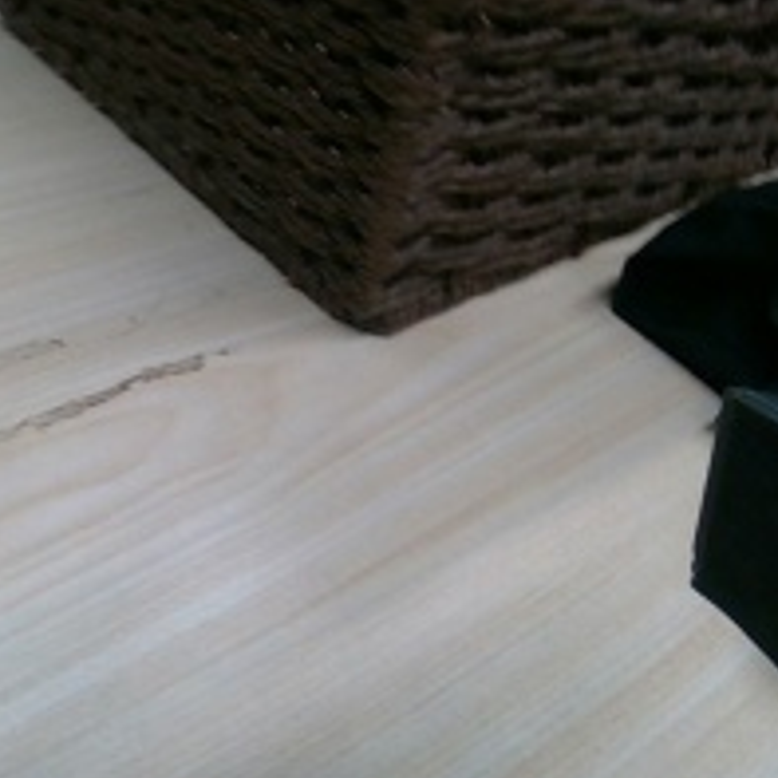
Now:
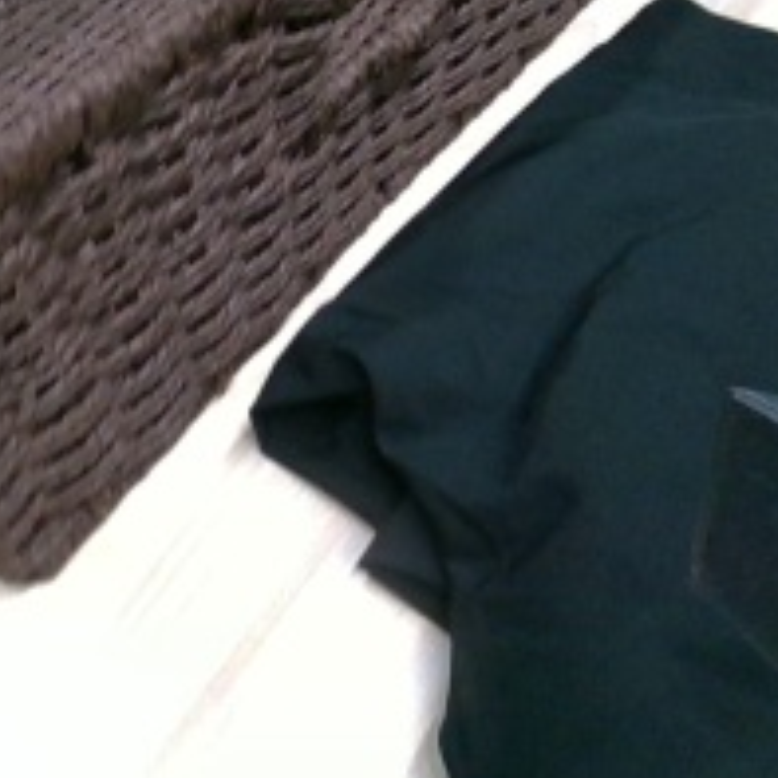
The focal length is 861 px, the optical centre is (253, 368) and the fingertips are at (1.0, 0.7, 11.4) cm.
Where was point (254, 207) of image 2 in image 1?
[703, 68]
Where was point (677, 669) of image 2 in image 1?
out of view
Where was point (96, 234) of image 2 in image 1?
out of view
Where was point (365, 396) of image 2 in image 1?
[776, 267]
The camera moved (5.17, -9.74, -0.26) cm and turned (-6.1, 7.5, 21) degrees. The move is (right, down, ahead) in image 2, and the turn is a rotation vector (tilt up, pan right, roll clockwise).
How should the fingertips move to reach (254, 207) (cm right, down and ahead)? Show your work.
In image 1: (703, 68)
Lens distortion: small
Without the rotation = (703, 68) rotated by (6.1, -7.5, -21) degrees = (439, -144)
Parallax in y = -144 - 207 = -351 px
Pixels from centre = -144 - 368 = -512 px
Depth = (focal length × move down - pixels from centre × move ahead) / parallax = (861 × (-9.74) - (-512) × (-0.26)) / (-351) = (-8386.14 - 133.12) / (-351) = -8519.26 / (-351) = 24.3 cm
Right of the camera = (x - centre x) × depth / focal length = (254 - 253) × 24.3 / 861 = 0.0 cm
Down from the camera = (y - centre y) × depth / focal length = (207 - 368) × 24.3 / 861 = -4.5 cm
Offset = (right, down, depth) - fingertips = (0.0, -4.5, 24.3) - (1.0, 0.7, 11.4) = (-1.0, -5.2, 12.9) cm
Is that point where the fingertips would close? no
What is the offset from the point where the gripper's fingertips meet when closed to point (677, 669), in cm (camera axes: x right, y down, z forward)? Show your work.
In image 1: out of view, so can't triangulate
Estimated depth ≈ 17.7 cm
Right of the camera = (x - centre x) × depth / focal length = (677 - 253) × 17.7 / 861 = 8.7 cm
Down from the camera = (y - centre y) × depth / focal length = (669 - 368) × 17.7 / 861 = 6.2 cm
Offset = (right, down, depth) - fingertips = (8.7, 6.2, 17.7) - (1.0, 0.7, 11.4) = (7.7, 5.5, 6.3) cm
Is that point where the fingertips would close? no
